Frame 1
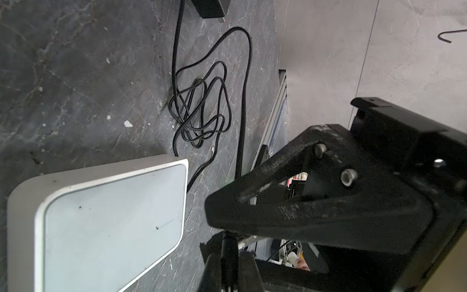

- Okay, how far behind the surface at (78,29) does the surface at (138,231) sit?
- 28 millimeters
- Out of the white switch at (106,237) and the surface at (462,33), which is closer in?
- the white switch at (106,237)
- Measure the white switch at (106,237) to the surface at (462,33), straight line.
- 596 millimeters
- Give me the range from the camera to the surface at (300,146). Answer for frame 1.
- 115 millimeters
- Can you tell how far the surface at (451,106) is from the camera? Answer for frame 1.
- 491 millimeters
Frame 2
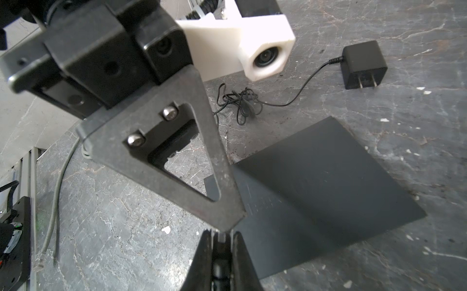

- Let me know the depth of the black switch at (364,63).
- 191 millimeters
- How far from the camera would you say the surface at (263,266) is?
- 135 millimeters
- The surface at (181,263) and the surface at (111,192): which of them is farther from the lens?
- the surface at (111,192)
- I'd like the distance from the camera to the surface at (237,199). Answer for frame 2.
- 80 millimeters
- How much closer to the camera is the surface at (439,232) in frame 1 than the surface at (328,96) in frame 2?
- 136 millimeters
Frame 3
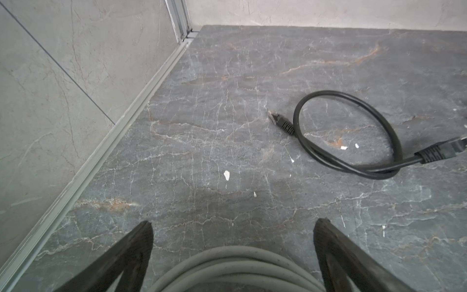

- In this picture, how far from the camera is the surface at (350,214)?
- 145 millimeters
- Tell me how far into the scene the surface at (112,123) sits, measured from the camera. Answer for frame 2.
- 79 millimeters
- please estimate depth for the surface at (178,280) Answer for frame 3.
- 121 millimeters
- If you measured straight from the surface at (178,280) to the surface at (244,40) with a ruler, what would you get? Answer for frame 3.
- 352 millimeters
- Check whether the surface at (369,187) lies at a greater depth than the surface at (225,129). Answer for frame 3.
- no
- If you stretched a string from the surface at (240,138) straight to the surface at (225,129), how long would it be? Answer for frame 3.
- 23 millimeters
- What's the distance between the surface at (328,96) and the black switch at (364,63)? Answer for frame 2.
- 47 millimeters
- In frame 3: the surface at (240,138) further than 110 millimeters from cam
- yes
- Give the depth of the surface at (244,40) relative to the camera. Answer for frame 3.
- 319 millimeters
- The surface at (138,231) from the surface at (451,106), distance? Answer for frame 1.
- 661 millimeters
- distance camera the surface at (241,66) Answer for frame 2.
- 125 millimeters
